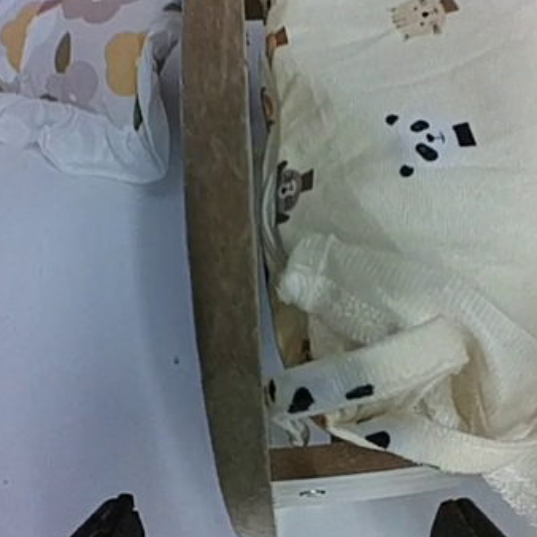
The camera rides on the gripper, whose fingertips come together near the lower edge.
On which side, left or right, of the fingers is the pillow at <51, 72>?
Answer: Left, no doubt.
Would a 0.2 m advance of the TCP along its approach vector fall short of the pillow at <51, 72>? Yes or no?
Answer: Yes.
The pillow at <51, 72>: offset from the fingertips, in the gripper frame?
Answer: The gripper should go 0.198 m left, 0.052 m up and 0.360 m forward.
